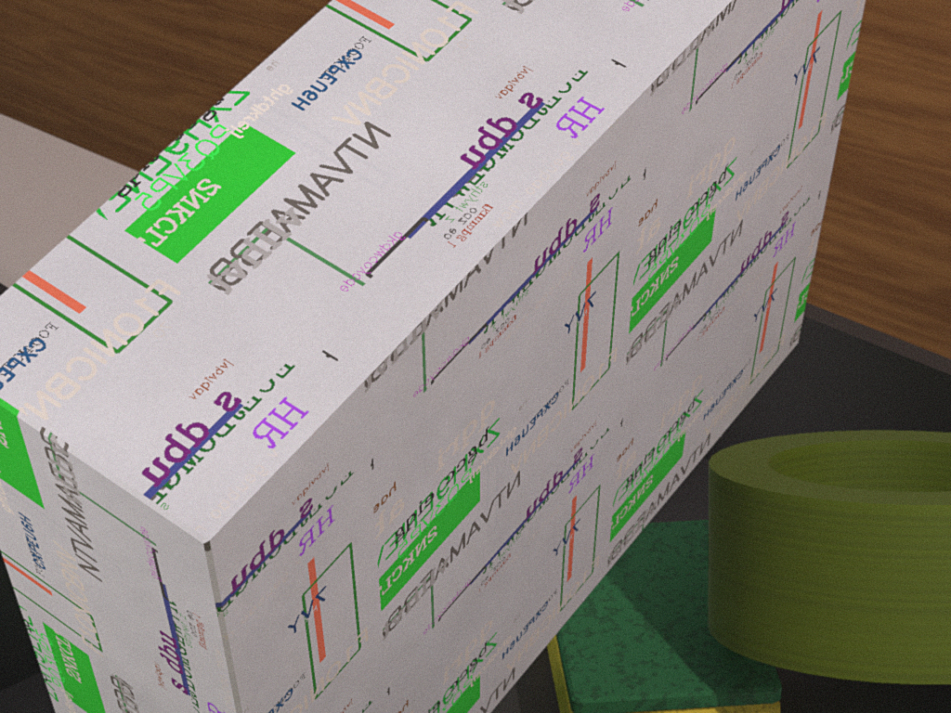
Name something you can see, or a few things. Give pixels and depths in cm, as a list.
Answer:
- sponge (656, 638): 63.8 cm

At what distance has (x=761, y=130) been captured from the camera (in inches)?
18.70

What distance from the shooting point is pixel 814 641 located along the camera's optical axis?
0.577m

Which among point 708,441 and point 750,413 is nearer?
point 708,441

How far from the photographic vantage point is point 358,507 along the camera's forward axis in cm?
39.2

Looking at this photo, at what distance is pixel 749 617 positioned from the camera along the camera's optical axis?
1.945 ft

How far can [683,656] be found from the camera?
24.79 inches

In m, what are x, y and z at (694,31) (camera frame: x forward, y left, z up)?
(0.415, -0.042, 0.062)

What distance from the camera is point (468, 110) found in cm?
40.3

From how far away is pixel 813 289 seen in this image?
1.081 metres

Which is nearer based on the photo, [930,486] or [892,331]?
[930,486]

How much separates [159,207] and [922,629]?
0.267 metres

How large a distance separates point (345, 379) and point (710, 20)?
0.109m

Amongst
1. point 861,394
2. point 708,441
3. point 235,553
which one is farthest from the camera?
point 861,394

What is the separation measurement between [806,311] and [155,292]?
0.389 m

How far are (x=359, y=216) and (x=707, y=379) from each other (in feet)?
0.565

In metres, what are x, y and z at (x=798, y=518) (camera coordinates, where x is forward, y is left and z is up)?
(0.576, -0.086, -0.043)

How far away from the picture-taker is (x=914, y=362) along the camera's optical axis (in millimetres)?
696
